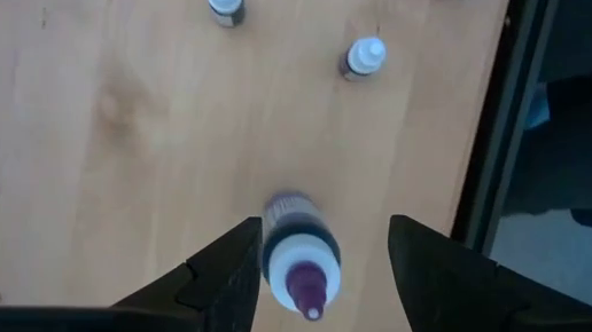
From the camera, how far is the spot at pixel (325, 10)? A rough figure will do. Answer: Depth: 24cm.
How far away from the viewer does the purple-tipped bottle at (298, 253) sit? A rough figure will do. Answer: 14cm, roughly.
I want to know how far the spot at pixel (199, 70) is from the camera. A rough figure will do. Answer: The spot at pixel (199, 70) sits about 23cm away.
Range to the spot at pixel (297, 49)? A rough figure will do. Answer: 24cm from the camera.
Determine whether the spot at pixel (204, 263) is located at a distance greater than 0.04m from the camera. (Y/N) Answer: Y
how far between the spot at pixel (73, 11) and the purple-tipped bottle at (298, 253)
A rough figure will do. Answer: Somewhere around 21cm.
